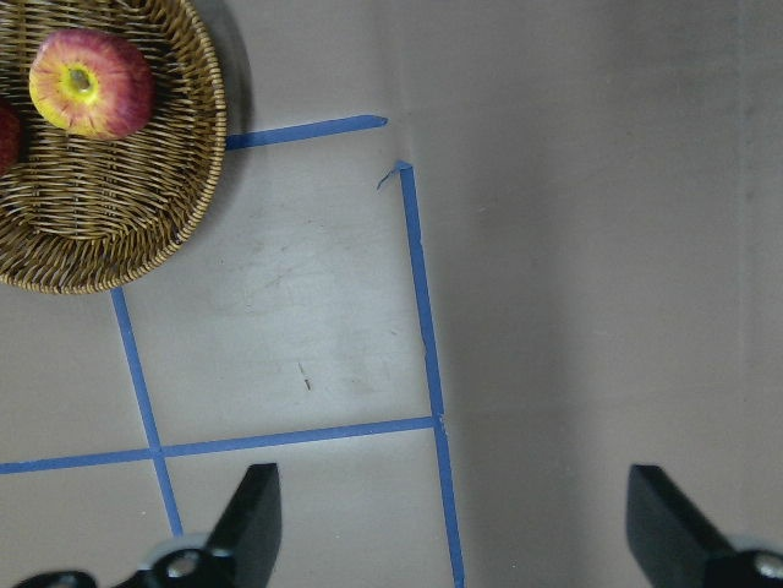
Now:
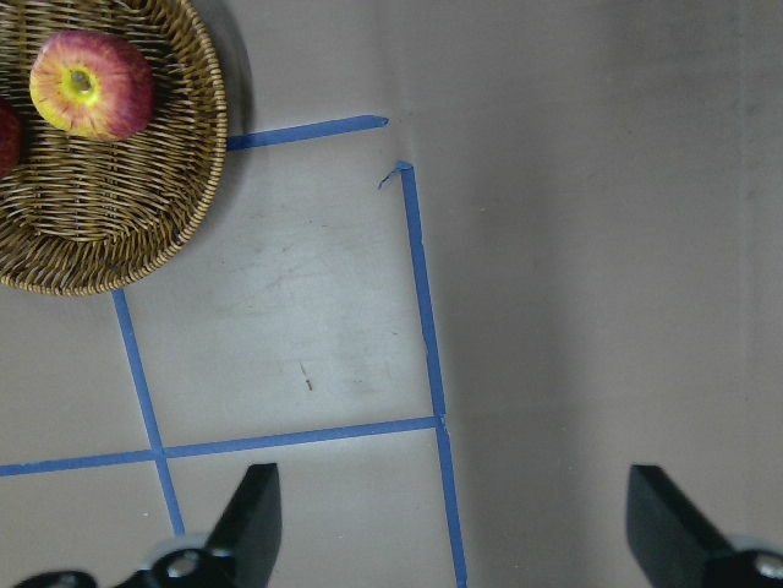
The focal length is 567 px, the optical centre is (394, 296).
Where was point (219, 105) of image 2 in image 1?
[218, 105]
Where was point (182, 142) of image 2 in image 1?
[181, 141]
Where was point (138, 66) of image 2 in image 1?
[138, 65]
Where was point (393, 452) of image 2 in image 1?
[391, 452]
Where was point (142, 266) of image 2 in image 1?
[141, 265]
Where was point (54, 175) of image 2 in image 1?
[53, 174]
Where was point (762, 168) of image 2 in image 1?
[761, 169]
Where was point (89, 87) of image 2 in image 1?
[89, 86]
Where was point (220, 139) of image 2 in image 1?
[219, 138]
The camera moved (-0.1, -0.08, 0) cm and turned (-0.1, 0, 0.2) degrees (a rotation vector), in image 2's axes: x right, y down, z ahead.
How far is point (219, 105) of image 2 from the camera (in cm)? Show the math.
Match in image 1: (218, 105)
Lens distortion: small
With the camera's turn undone = (218, 105) rotated by (0.1, 0, -0.2) degrees = (217, 105)
Shift in x = 217 - 219 = -2 px, too small to triangulate
Estimated depth ≈ 36.4 cm
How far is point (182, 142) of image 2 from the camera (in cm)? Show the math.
Match in image 1: (181, 141)
Lens distortion: small
With the camera's turn undone = (181, 141) rotated by (0.1, 0, -0.2) degrees = (180, 141)
Shift in x = 180 - 182 = -2 px, too small to triangulate
Estimated depth ≈ 40.4 cm
